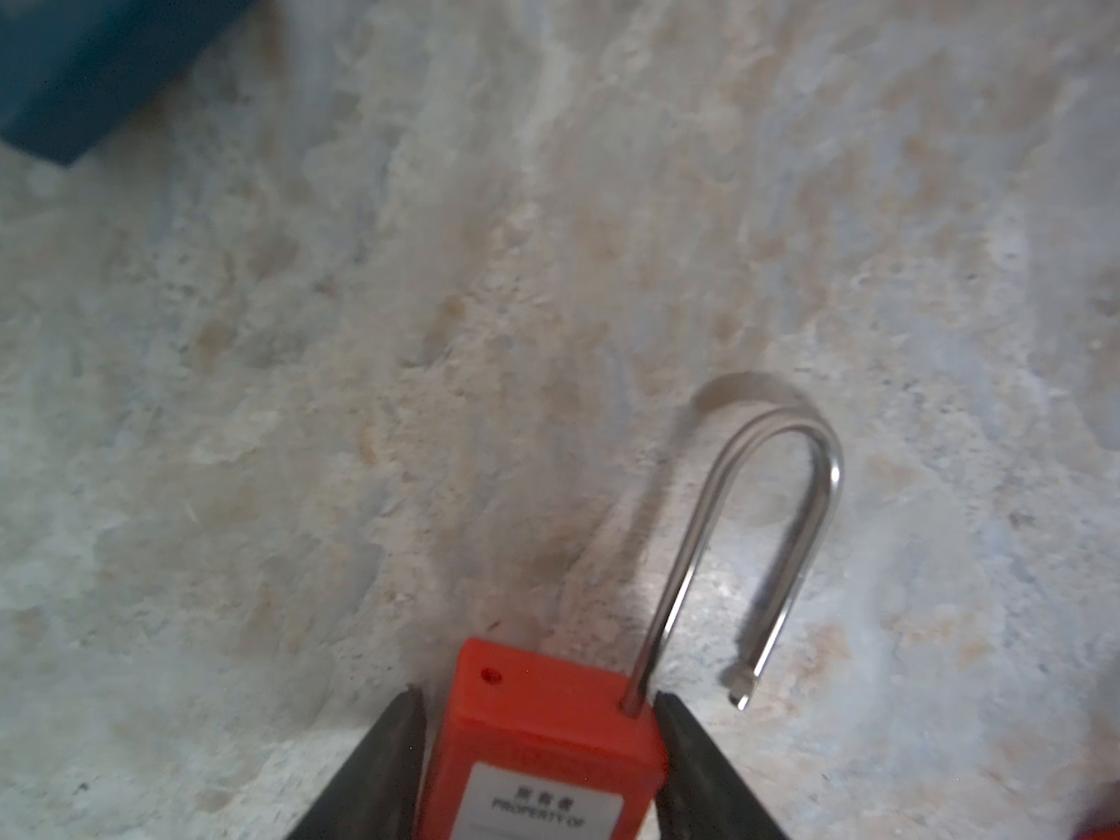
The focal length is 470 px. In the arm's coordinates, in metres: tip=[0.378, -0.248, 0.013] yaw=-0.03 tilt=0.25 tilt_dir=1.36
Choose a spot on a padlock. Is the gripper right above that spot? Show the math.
Padlock: at (547, 762)
Going straight down, the gripper lands at: (526, 717)
Gap right in the image ≈ 0.003 m
Gap up in the image ≈ 0.006 m, after correcting for the viewing angle (in raw pixels, the point is below the landing spot)
Image right, in the arm's axes = (cos(yaw), sin(yaw)) = (cos(-0.03), sin(-0.03)) = (1.000, -0.030)
Image up, in the arm's axes = (-sin(yaw), cos(yaw)) = (0.030, 1.000)
Move = gap right × image right + gap up × image up = 0.003 × (1.000, -0.030) + 0.006 × (0.030, 1.000) = (0.003, 0.006) m
Goal = tip + move = (0.378, -0.248) + (0.003, 0.006) = (0.381, -0.242) m
Distance to move = √(0.003² + 0.006²) = 0.007 m
Lined up (within 0.02 m)? 0.007 < 0.02, so yes
